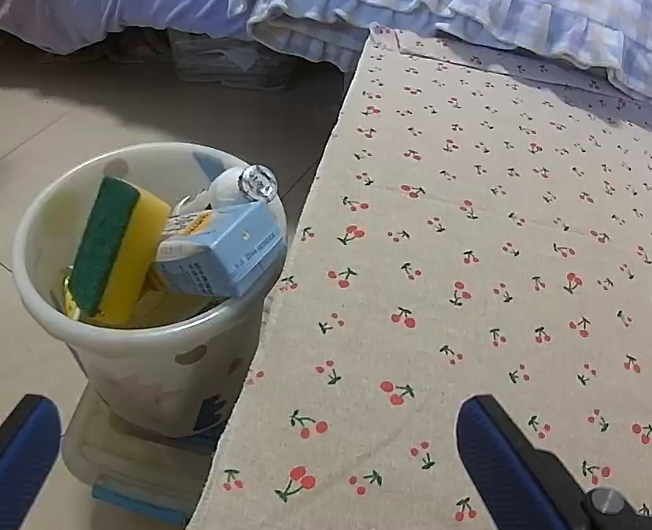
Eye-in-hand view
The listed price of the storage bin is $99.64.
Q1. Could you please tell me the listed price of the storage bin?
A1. It is $99.64.

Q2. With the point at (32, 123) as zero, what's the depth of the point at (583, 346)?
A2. -26.5 inches

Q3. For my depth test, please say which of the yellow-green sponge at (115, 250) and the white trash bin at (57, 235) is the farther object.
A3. the white trash bin

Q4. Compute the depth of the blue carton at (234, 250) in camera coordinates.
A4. 10.2 inches

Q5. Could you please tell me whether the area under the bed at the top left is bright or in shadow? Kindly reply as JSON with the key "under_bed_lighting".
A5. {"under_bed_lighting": "in shadow"}

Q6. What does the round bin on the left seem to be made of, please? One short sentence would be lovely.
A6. The bin seems to be made of plastic.

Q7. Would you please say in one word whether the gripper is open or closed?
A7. Open

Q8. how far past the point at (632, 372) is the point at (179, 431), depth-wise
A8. 5.1 inches

